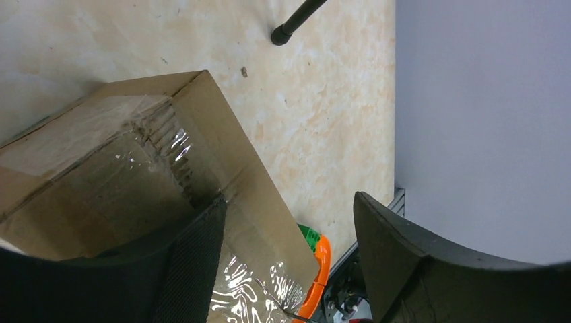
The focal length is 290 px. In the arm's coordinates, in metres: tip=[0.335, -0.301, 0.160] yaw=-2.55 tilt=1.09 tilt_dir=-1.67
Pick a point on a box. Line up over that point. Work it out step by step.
Box: at (112, 169)
Spot straight below the gripper: (256, 192)
Gap right in the picture ~ -0.075 m
Gap up in the picture ~ 0.021 m
Picture right, in the arm's axes = (cos(yaw), sin(yaw)) = (cos(-2.55), sin(-2.55)) = (-0.830, -0.558)
Picture up, in the arm's axes = (-sin(yaw), cos(yaw)) = (0.558, -0.830)
Move = gap right * picture right + gap up * picture up = -0.075 * (-0.830, -0.558) + 0.021 * (0.558, -0.830) = (0.074, 0.024) m
New position = tip + move = (0.335, -0.301) + (0.074, 0.024) = (0.409, -0.277) m
Length of the move = sqrt(0.074**2 + 0.024**2) = 0.078 m
Lined up before moving (within 0.02 m)? 0.078 >= 0.02, so no
